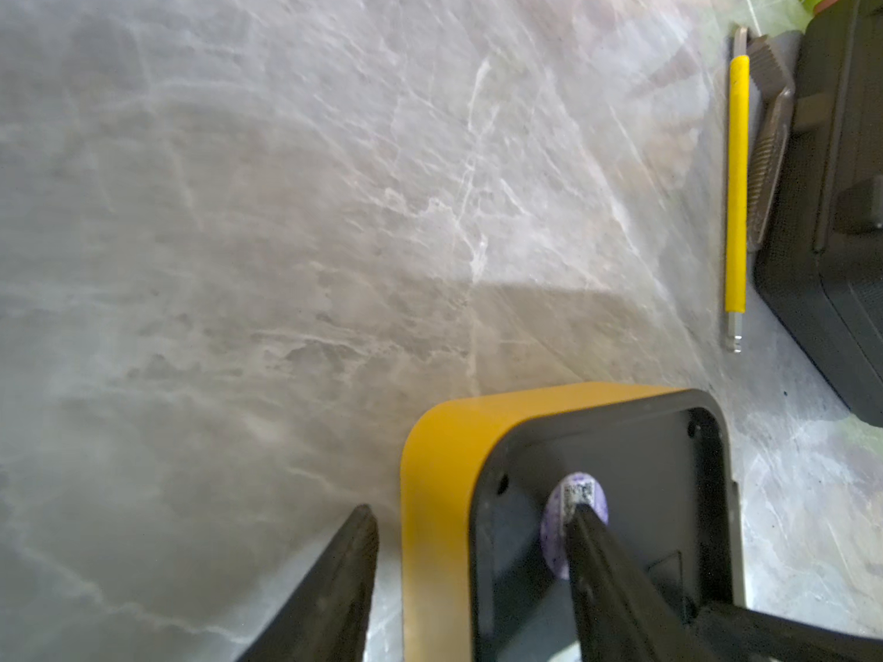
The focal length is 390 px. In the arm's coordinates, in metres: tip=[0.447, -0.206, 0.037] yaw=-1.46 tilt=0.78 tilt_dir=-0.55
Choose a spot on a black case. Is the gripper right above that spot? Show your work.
Black case: pixel (868, 267)
Spot straight below the gripper: (469, 530)
Gap right in the image ≈ 0.203 m
Gap up in the image ≈ 0.077 m
Image right, in the arm's axes = (cos(yaw), sin(yaw)) = (cos(-1.46), sin(-1.46)) = (0.111, -0.994)
Image up, in the arm's axes = (-sin(yaw), cos(yaw)) = (0.994, 0.111)
Move = gap right · image right + gap up · image up = 0.203 · (0.111, -0.994) + 0.077 · (0.994, 0.111) = (0.099, -0.193) m
Goal = tip + move = (0.447, -0.206) + (0.099, -0.193) = (0.546, -0.399) m
Distance to move = √(0.099² + (-0.193)²) = 0.217 m
Lined up (within 0.02 m)? 0.217 ≥ 0.02, so no
